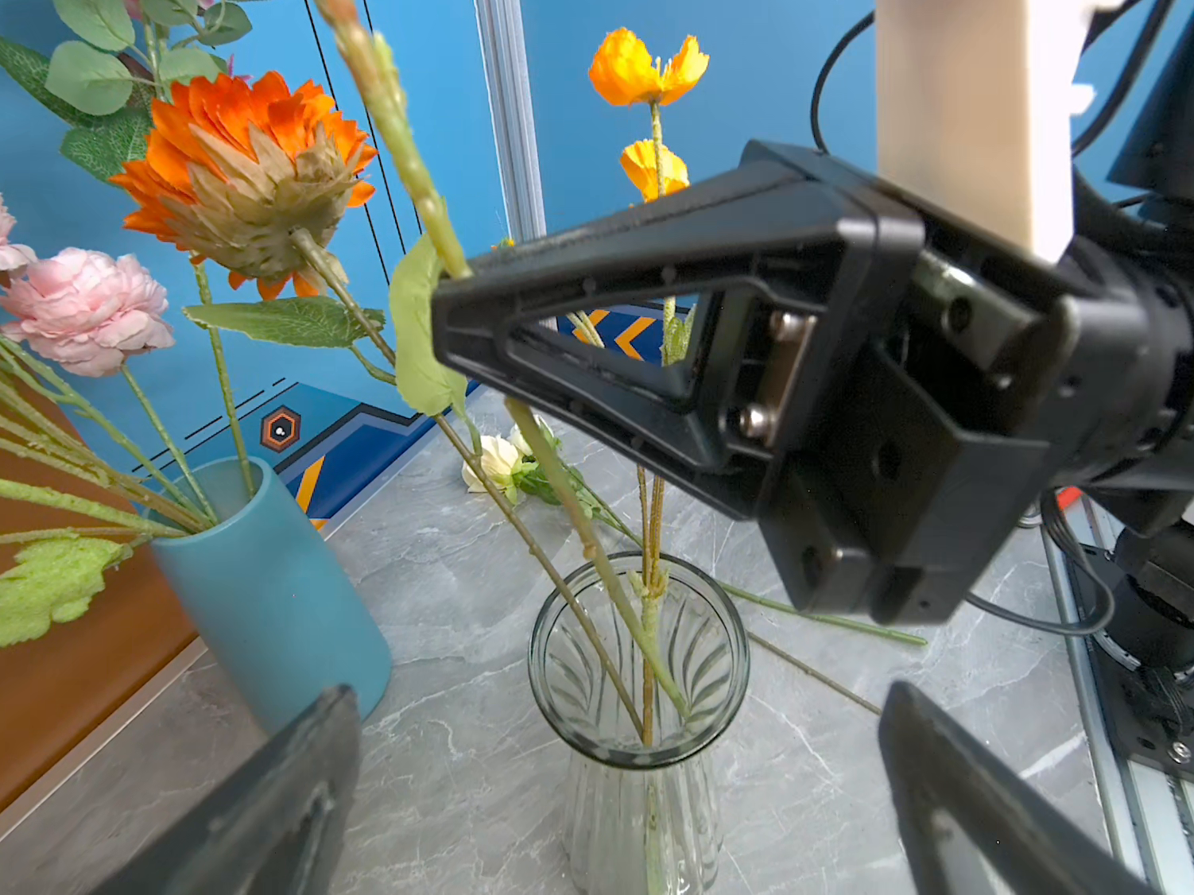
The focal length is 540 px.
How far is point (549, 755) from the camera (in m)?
0.408
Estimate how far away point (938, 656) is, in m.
0.453
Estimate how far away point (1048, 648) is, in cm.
45.5
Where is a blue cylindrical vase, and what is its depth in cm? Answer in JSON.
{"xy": [277, 611], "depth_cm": 34.5}
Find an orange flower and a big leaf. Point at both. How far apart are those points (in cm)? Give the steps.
Orange flower: at (256, 157), depth: about 19.7 cm
Big leaf: at (309, 320), depth: about 22.3 cm
Offset across the image: about 5.2 cm
Depth offset = 22.3 - 19.7 = 2.6 cm
Total distance = sqrt(offset across the image^2 + depth offset^2) = sqrt(5.2^2 + 2.6^2) = 5.8 cm
